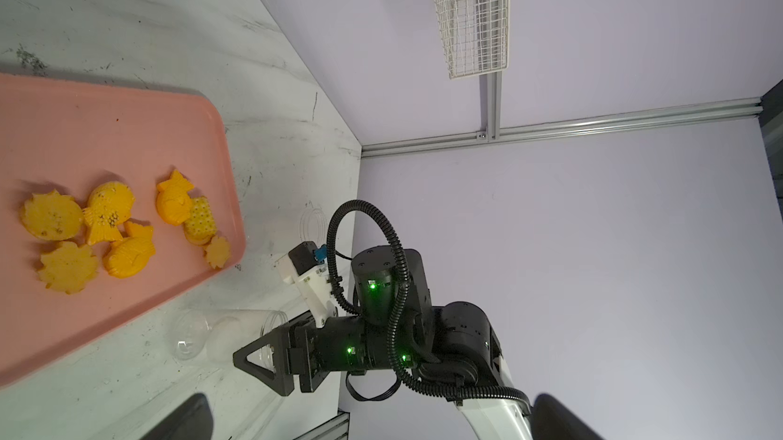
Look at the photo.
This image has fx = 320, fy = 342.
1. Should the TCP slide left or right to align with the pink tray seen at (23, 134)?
Left
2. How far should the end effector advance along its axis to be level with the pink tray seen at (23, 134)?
0.207 m
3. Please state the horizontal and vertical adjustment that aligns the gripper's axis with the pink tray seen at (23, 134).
0.294 m to the left / 0.037 m up
